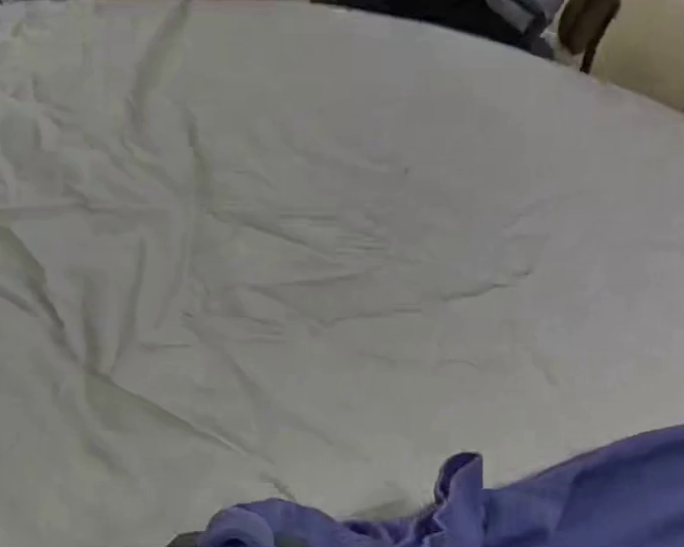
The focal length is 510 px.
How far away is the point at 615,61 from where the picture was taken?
1795mm

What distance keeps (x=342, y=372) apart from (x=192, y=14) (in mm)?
532

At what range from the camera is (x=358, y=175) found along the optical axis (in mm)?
394

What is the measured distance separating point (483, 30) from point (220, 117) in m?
1.022

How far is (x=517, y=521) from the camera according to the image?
0.633ft

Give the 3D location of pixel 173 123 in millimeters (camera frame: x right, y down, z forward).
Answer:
(-133, -124, 383)

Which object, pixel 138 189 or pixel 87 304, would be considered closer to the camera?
pixel 87 304

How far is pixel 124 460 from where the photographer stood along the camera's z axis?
19.6 centimetres

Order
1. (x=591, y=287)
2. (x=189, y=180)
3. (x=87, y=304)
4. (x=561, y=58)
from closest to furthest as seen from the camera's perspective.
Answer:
(x=87, y=304)
(x=189, y=180)
(x=591, y=287)
(x=561, y=58)

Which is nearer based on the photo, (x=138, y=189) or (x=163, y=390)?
(x=163, y=390)

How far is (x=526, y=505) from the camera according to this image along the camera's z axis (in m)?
0.199

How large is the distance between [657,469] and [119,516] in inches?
10.92

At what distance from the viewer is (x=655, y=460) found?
240mm

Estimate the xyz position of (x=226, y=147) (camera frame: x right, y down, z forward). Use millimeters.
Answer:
(-86, -99, 376)

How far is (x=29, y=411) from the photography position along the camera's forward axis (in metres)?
0.195

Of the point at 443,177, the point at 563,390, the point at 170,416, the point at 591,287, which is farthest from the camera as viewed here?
the point at 443,177

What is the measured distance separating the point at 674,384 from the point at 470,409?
20.0 cm

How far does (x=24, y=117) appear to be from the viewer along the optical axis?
34.8cm

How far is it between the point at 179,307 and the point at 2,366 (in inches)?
3.90

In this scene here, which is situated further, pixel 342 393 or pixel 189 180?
pixel 189 180

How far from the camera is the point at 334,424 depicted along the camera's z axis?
240 millimetres

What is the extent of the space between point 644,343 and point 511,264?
5.00 inches

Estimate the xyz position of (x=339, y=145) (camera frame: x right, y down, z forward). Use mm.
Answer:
(0, -107, 419)
